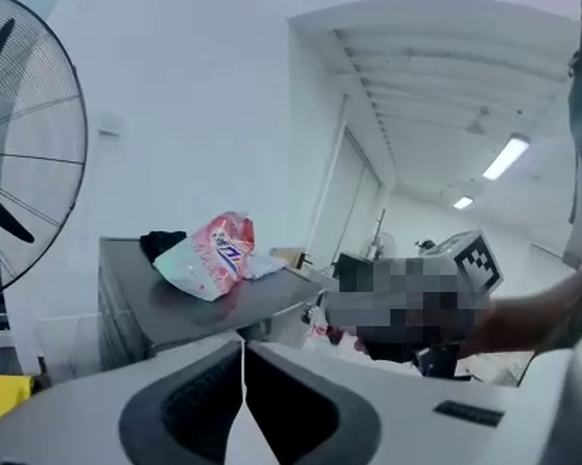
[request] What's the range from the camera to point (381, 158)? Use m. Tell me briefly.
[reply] In this image, the depth of point (381, 158) is roughly 3.897 m.
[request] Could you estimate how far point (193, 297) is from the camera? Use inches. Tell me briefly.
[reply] Point (193, 297) lies at roughly 16.0 in from the camera.
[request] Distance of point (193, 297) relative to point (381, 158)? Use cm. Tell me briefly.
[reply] Straight-line distance, point (381, 158) to point (193, 297): 424.9 cm.
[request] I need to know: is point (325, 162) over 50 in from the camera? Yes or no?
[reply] yes
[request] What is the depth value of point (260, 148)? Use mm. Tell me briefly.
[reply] Relative to the camera, point (260, 148) sits at a depth of 1315 mm.
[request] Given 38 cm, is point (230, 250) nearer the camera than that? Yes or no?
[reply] no
